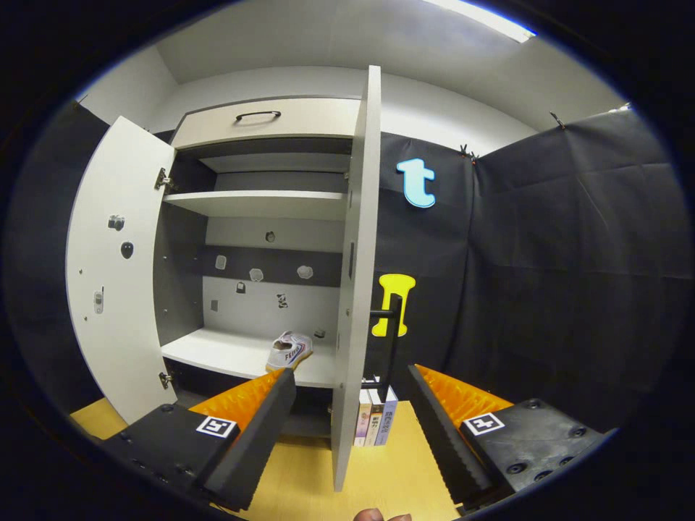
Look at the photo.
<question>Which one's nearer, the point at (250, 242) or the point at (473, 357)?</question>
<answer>the point at (250, 242)</answer>
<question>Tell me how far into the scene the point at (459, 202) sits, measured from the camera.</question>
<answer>41.2 inches</answer>
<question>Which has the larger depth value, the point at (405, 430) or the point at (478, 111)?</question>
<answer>the point at (478, 111)</answer>
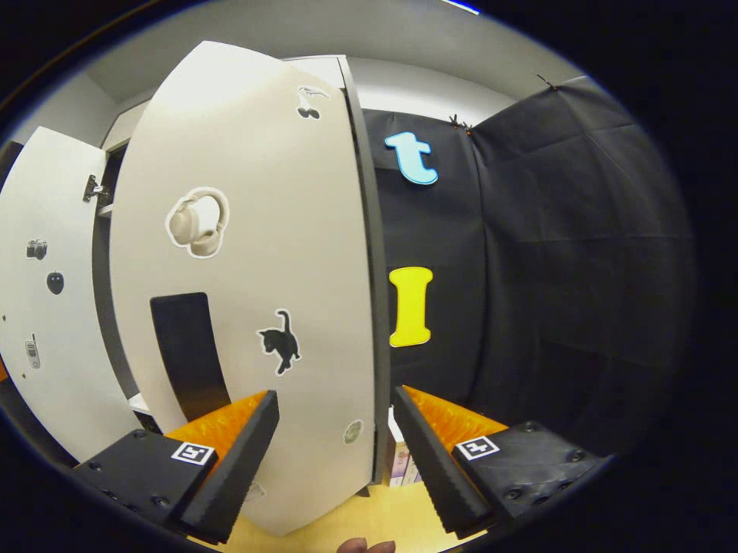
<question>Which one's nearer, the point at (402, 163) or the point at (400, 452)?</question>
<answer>the point at (400, 452)</answer>
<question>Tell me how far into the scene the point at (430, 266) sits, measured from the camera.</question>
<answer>35.1 inches</answer>
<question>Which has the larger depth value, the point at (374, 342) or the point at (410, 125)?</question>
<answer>the point at (410, 125)</answer>
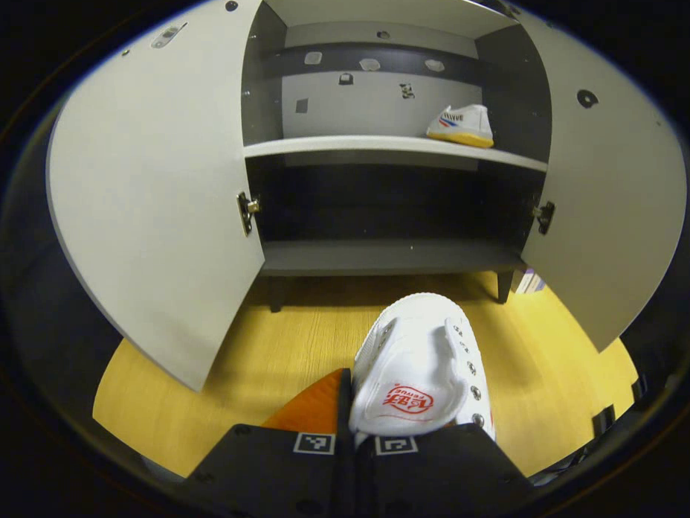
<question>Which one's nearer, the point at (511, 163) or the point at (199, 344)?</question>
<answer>the point at (199, 344)</answer>
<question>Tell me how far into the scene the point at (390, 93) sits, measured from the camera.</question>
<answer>15.9 inches</answer>
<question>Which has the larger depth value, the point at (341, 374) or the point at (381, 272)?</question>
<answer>the point at (381, 272)</answer>
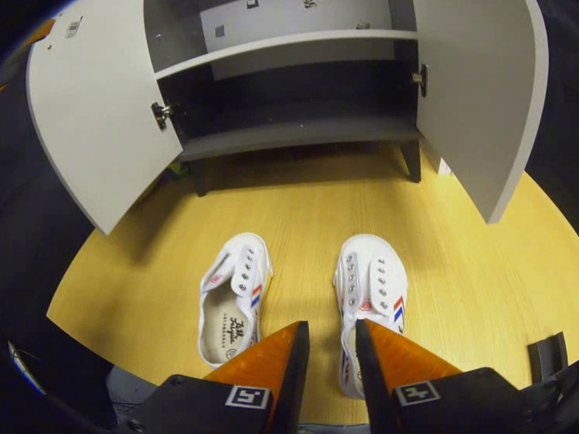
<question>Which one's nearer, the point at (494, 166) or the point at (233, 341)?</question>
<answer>the point at (494, 166)</answer>
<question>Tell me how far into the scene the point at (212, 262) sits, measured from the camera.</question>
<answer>15.4 inches</answer>
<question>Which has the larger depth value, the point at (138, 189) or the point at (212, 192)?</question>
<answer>the point at (212, 192)</answer>
